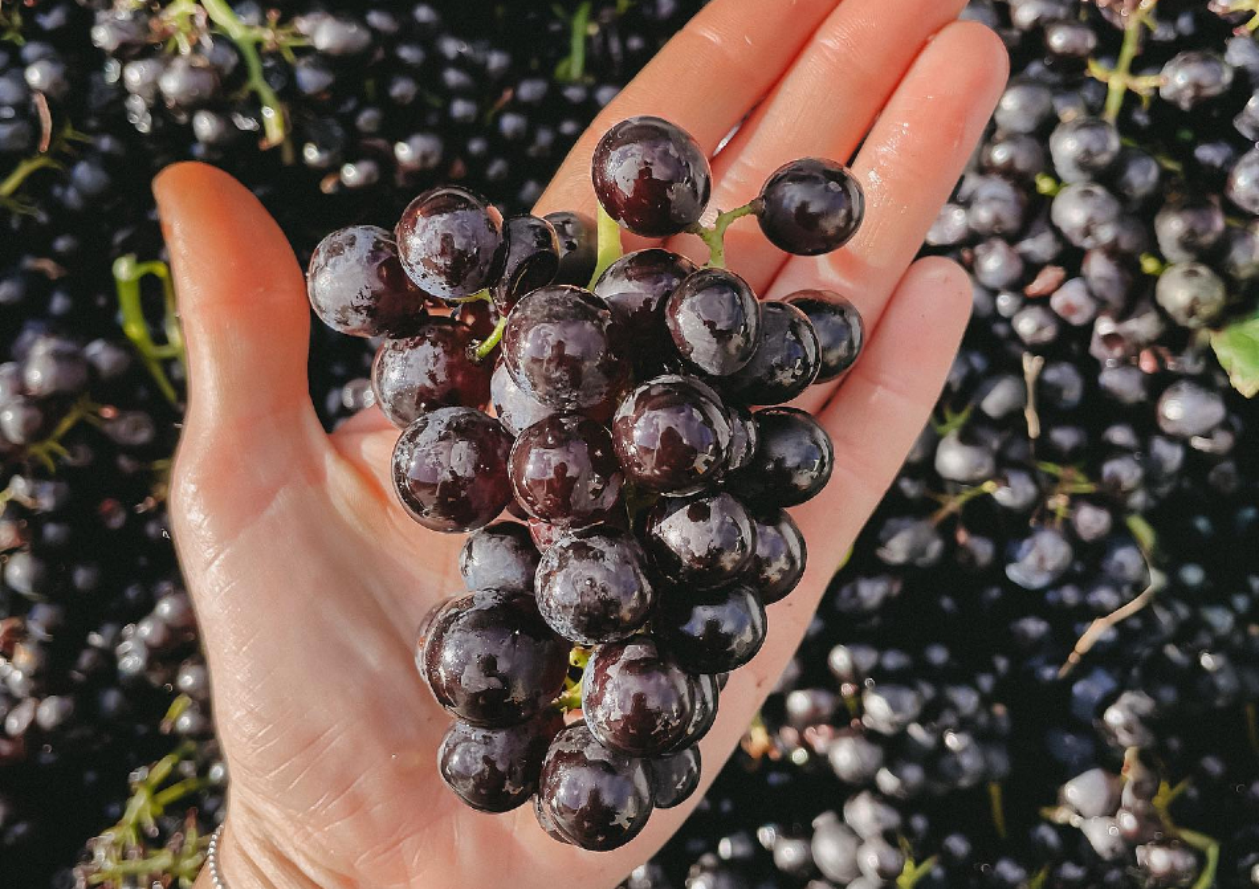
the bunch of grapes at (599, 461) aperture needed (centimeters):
7
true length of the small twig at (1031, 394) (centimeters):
2
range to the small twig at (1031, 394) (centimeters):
28
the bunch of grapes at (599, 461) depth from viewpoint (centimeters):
19
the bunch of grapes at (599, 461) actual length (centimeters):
11
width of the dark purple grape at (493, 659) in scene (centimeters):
2
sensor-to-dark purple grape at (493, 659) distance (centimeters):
19
